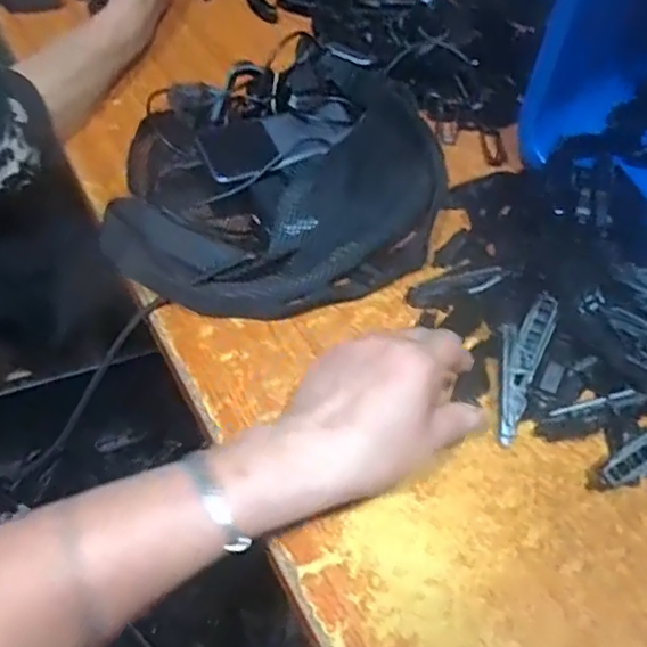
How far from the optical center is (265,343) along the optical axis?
19.26 inches

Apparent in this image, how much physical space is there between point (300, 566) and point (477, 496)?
119 millimetres

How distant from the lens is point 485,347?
49.5 cm

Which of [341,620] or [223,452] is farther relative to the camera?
[341,620]

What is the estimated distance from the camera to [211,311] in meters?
0.501

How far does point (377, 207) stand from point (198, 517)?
0.941ft

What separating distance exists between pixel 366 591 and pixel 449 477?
0.089m

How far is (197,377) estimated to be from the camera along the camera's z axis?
1.523 ft

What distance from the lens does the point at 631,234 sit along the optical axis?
20.53 inches

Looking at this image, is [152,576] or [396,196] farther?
[396,196]

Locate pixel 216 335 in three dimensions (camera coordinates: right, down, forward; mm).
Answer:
(-76, 9, 491)

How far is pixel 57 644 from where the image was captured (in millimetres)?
301

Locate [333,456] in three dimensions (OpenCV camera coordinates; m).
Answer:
(0.005, 0.066, 0.345)

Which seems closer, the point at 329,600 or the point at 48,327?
the point at 329,600

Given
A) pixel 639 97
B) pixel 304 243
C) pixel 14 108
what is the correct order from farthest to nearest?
pixel 639 97, pixel 14 108, pixel 304 243

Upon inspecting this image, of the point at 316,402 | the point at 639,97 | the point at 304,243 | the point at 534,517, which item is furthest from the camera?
the point at 639,97

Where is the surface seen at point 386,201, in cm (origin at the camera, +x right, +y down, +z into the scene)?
(4.8, -9.3, 52.5)

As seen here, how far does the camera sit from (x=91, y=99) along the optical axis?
0.629 meters

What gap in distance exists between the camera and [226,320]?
50.2cm

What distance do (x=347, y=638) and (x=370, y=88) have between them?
43.9cm

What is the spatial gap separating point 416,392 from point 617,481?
155mm

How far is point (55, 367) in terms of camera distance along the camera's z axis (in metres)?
0.796

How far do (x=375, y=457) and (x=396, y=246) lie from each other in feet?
0.724
